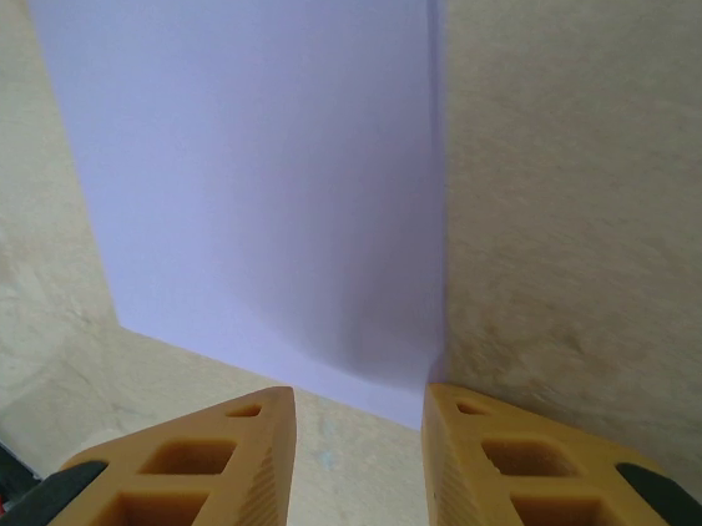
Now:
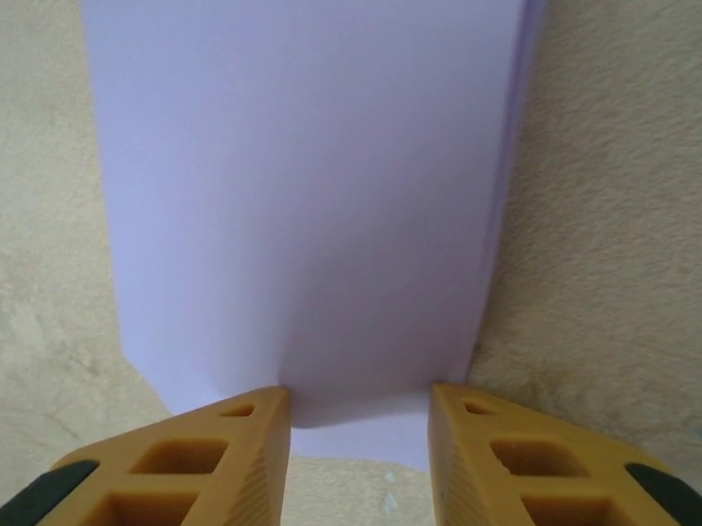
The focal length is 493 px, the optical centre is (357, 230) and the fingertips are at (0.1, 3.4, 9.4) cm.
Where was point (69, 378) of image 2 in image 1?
[70, 327]
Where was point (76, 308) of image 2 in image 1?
[60, 262]
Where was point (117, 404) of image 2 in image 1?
[109, 349]
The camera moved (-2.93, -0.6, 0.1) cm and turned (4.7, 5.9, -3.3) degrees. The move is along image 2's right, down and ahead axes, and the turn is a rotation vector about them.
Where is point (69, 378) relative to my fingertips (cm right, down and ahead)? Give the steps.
In image 1: (70, 327)
Lens distortion: small
With the camera's turn undone = (70, 327) rotated by (-4.7, -5.9, 3.3) degrees = (-16, 358)
Shift in x = -16 - 69 = -85 px
Pixels from centre = -16 - 357 = -373 px
Depth = (focal length * move right - pixels from centre * move ahead) / shift = (493 * (-2.93) - (-373) * 0.1) / (-85) = (-1444.49 - (-37.3)) / (-85) = -1407.19 / (-85) = 16.6 cm
Right of the camera: about -9.9 cm
Down from the camera: about 5.0 cm
Offset = (right, down, depth) - fingertips = (-9.9, 5.0, 16.6) - (0.1, 3.4, 9.4) = (-10.0, 1.6, 7.2) cm
Would the fingertips close on that exact spot? no
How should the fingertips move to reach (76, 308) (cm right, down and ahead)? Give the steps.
In image 1: (60, 262)
Lens distortion: small
With the camera's turn undone = (60, 262) rotated by (-4.7, -5.9, 3.3) degrees = (-19, 287)
Shift in x = -19 - 76 = -95 px
Pixels from centre = -19 - 357 = -376 px
Depth = (focal length * move right - pixels from centre * move ahead) / shift = (493 * (-2.93) - (-376) * 0.1) / (-95) = (-1444.49 - (-37.6)) / (-95) = -1406.89 / (-95) = 14.8 cm
Right of the camera = (x - centre x) * depth / focal length = (76 - 357) * 14.8 / 493 = -8.4 cm
Down from the camera = (y - centre y) * depth / focal length = (308 - 230) * 14.8 / 493 = 2.3 cm
Offset = (right, down, depth) - fingertips = (-8.4, 2.3, 14.8) - (0.1, 3.4, 9.4) = (-8.5, -1.1, 5.4) cm
Would the fingertips close on that exact spot? no
